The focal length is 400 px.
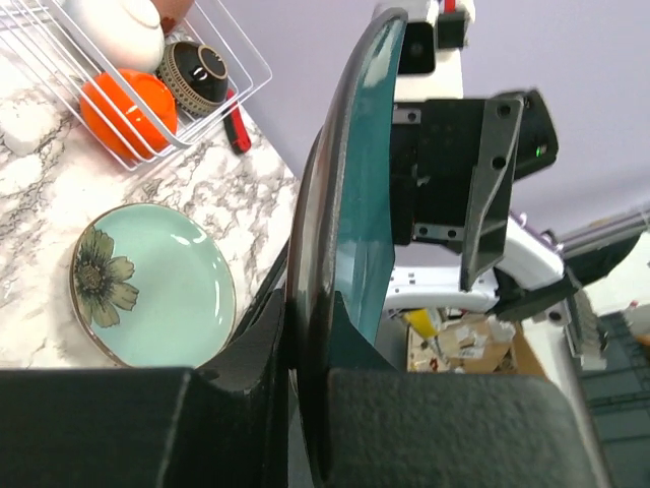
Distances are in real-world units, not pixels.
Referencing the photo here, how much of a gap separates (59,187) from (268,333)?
1.380ft

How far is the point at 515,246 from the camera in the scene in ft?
1.49

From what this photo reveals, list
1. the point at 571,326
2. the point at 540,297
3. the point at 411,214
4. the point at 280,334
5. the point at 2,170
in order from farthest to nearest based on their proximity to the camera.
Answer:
the point at 571,326 → the point at 540,297 → the point at 2,170 → the point at 411,214 → the point at 280,334

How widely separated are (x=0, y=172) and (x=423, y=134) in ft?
1.28

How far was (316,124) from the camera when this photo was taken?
2.524 feet

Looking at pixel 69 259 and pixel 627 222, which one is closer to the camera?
pixel 69 259

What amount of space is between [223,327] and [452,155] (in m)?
0.35

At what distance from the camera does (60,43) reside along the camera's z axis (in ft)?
1.57

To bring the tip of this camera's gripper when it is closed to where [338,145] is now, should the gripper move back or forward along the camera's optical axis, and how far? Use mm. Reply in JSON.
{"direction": "back", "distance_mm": 42}

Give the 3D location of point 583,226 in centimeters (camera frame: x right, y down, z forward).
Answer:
(49.1, -4.4, 75.6)

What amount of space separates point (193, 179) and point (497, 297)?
0.47 m

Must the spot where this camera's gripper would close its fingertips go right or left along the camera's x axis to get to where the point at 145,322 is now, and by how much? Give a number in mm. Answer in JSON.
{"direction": "left", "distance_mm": 186}

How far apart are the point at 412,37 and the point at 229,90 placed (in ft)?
1.67

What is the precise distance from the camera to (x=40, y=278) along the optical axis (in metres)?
0.37

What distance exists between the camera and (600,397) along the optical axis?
2856 millimetres

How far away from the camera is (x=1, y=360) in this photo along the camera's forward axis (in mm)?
322

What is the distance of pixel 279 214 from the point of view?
0.72m

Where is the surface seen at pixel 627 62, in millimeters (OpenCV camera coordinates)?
(447, -278, 587)

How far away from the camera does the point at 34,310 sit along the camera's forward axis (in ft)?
1.16

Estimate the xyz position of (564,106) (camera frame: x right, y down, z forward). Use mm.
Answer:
(388, -234, 645)

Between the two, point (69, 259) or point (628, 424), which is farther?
point (628, 424)

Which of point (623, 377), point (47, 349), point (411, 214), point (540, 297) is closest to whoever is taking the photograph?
point (411, 214)

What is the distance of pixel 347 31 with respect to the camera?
0.67 meters

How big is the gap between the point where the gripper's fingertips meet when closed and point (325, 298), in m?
0.05

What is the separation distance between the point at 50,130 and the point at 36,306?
0.20 metres

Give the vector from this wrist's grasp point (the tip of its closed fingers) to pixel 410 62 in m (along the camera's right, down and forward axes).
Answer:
(0.062, -0.144, 0.116)
